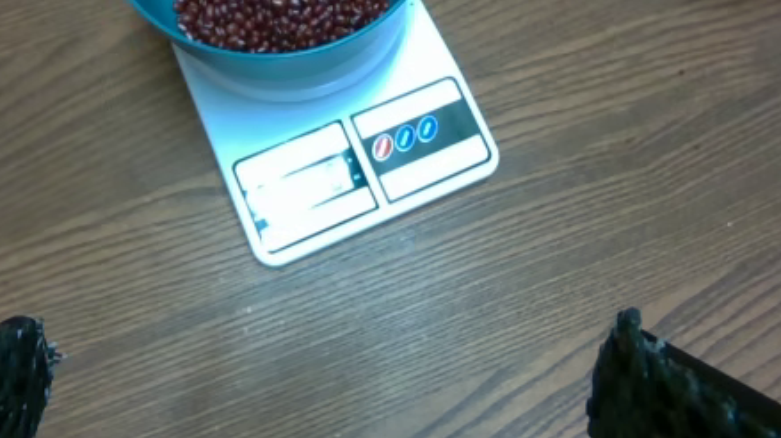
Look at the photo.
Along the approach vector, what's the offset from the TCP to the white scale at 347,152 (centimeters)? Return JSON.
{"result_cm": 22.4}
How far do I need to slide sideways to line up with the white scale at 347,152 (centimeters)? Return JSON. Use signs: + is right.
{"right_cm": 1.0}
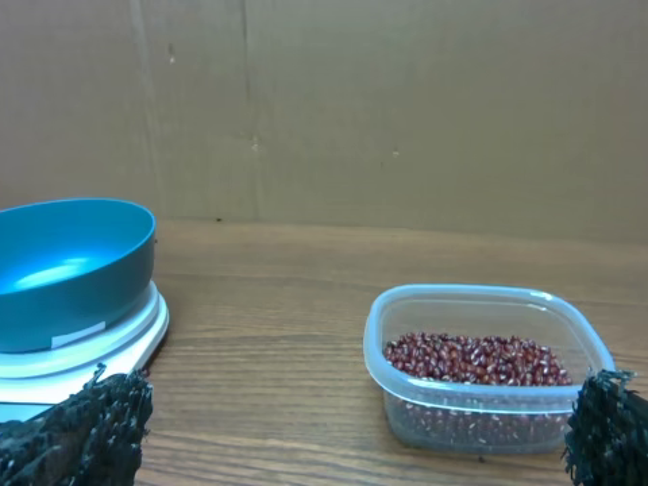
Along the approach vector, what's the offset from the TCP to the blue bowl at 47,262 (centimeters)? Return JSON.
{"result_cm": 28.4}
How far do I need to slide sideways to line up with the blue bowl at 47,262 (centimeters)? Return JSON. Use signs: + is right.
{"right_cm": -29.7}
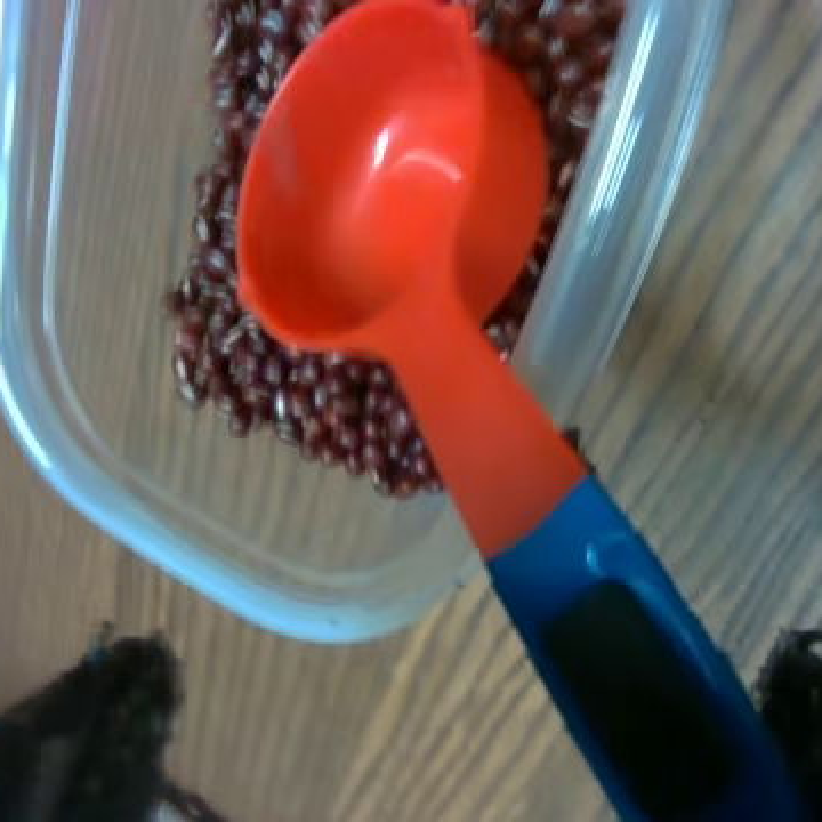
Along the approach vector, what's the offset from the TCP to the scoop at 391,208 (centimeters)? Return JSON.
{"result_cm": 8.1}
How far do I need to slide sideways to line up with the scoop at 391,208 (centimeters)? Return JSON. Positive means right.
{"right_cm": -1.7}
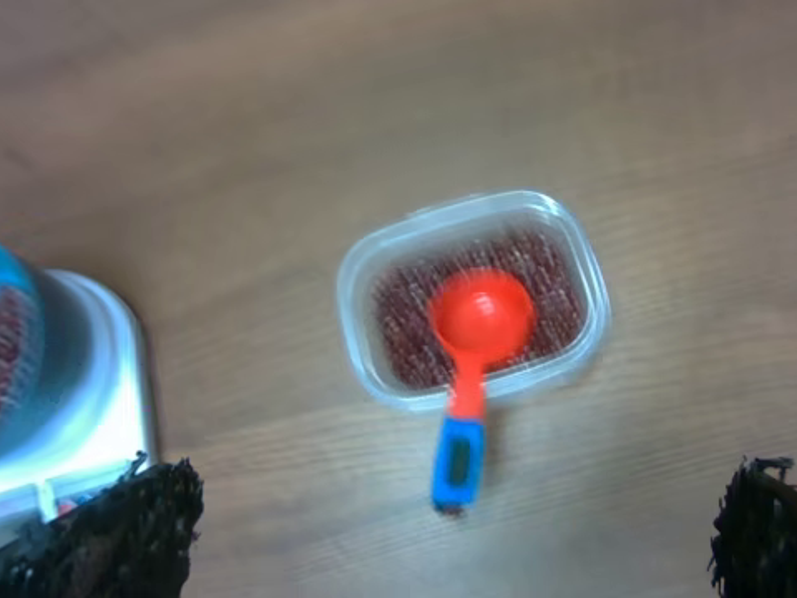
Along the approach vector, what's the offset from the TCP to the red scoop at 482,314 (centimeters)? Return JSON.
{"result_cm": 24.5}
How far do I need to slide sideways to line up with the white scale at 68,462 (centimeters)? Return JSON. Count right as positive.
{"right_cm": -29.1}
